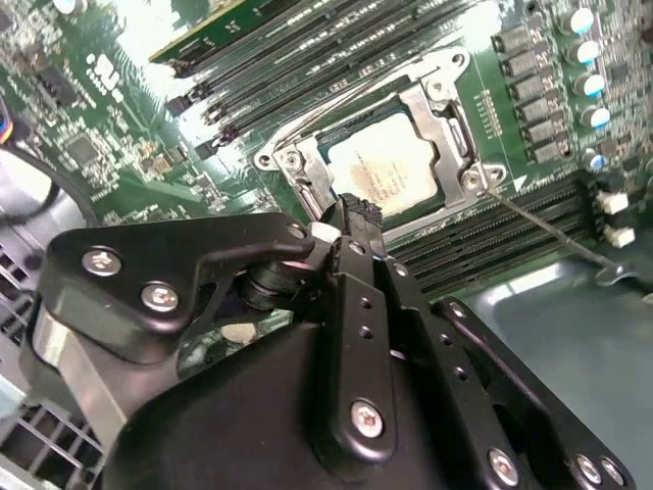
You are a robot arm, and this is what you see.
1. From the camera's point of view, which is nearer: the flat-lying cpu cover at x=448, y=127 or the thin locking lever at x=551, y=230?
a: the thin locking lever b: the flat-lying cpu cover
b
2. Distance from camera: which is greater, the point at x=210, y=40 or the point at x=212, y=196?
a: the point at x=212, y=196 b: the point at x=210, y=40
a
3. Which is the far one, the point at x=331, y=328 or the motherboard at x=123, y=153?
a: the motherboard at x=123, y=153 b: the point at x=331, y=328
a
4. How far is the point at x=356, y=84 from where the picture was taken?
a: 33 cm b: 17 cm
b
